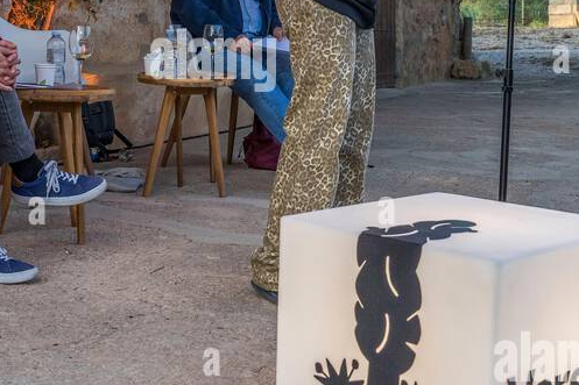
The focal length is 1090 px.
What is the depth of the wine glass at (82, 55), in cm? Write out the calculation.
Edge pixels: (82, 25), (80, 86)
Real size ≈ 22.4 cm
Size in pixels = √((82 - 80)² + (86 - 25)²) = 61 px
Distance = focal length × real size / size in pixels = 1090 × 22.4 / 61 = 400.3 cm
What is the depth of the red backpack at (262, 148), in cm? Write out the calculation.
Edge pixels: (257, 118), (257, 170)
Real size ≈ 24.9 cm
Size in pixels = 170 - 118 = 52 px
Distance = focal length × real size / size in pixels = 1090 × 24.9 / 52 = 521.9 cm
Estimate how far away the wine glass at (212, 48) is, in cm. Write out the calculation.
Edge pixels: (212, 24), (212, 78)
Real size ≈ 23.1 cm
Size in pixels = 78 - 24 = 54 px
Distance = focal length × real size / size in pixels = 1090 × 23.1 / 54 = 466.3 cm
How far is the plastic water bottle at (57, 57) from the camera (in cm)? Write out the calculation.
Edge pixels: (58, 31), (55, 85)
Real size ≈ 19.3 cm
Size in pixels = √((58 - 55)² + (85 - 31)²) = 54 px
Distance = focal length × real size / size in pixels = 1090 × 19.3 / 54 = 389.6 cm
